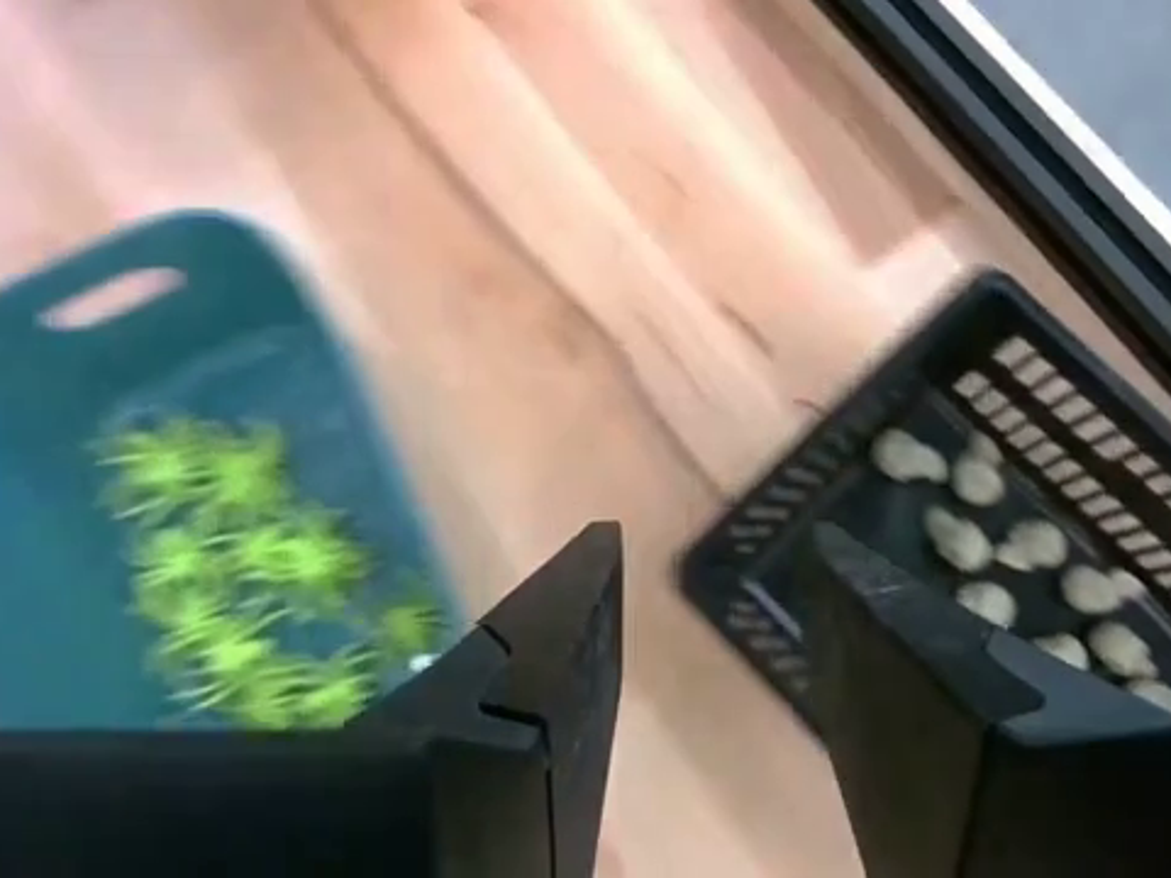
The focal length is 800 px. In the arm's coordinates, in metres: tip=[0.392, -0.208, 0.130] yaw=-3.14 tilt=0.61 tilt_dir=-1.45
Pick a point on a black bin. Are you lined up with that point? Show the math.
Black bin: at (1023, 523)
Where the gripper would land if lowered vertically: (723, 594)
Gap right in the image ≈ 0.087 m
Gap up in the image ≈ 0.023 m
Image right, in the arm's axes = (cos(yaw), sin(yaw)) = (cos(-3.14), sin(-3.14)) = (-1.000, -0.002)
Image up, in the arm's axes = (-sin(yaw), cos(yaw)) = (0.002, -1.000)
Move = gap right × image right + gap up × image up = 0.087 × (-1.000, -0.002) + 0.023 × (0.002, -1.000) = (-0.087, -0.023) m
Goal = tip + move = (0.392, -0.208) + (-0.087, -0.023) = (0.305, -0.231) m
Length of the move = √((-0.087)² + (-0.023)²) = 0.090 m
Lined up (within 0.02 m)? 0.090 ≥ 0.02, so no
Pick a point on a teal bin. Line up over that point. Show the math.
Teal bin: at (23, 491)
Where the gripper would land if lowered vertically: (723, 594)
Gap right in the image ≈ -0.193 m
Gap up in the image ≈ 0.027 m
Image right, in the arm's axes = (cos(yaw), sin(yaw)) = (cos(-3.14), sin(-3.14)) = (-1.000, -0.002)
Image up, in the arm's axes = (-sin(yaw), cos(yaw)) = (0.002, -1.000)
Move = gap right × image right + gap up × image up = -0.193 × (-1.000, -0.002) + 0.027 × (0.002, -1.000) = (0.193, -0.027) m
Goal = tip + move = (0.392, -0.208) + (0.193, -0.027) = (0.585, -0.235) m
Length of the move = √(0.193² + (-0.027)²) = 0.195 m
Lined up before the move (within 0.02 m)? 0.195 ≥ 0.02, so no
